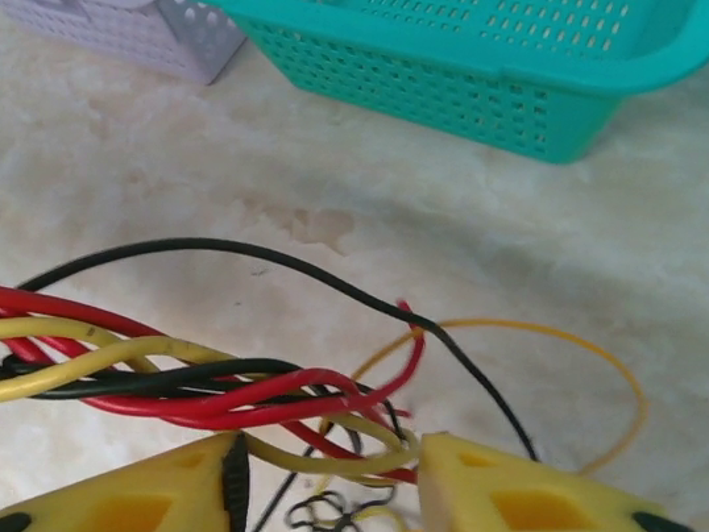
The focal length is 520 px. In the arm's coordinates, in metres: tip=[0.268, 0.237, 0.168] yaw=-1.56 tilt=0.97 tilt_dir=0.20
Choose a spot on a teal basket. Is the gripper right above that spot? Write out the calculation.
Teal basket: at (509, 46)
Going straight down, the gripper lands at: (354, 470)
Gap right in the image ≈ 0.057 m
Gap up in the image ≈ 0.147 m
Image right, in the arm's axes = (cos(yaw), sin(yaw)) = (cos(-1.56), sin(-1.56)) = (0.011, -1.000)
Image up, in the arm's axes = (-sin(yaw), cos(yaw)) = (1.000, 0.011)
Move = gap right × image right + gap up × image up = 0.057 × (0.011, -1.000) + 0.147 × (1.000, 0.011) = (0.148, -0.055) m
New position = tip + move = (0.268, 0.237) + (0.148, -0.055) = (0.416, 0.182) m
Distance to move = √(0.148² + (-0.055)²) = 0.158 m
Lined up (within 0.02 m)? 0.158 ≥ 0.02, so no
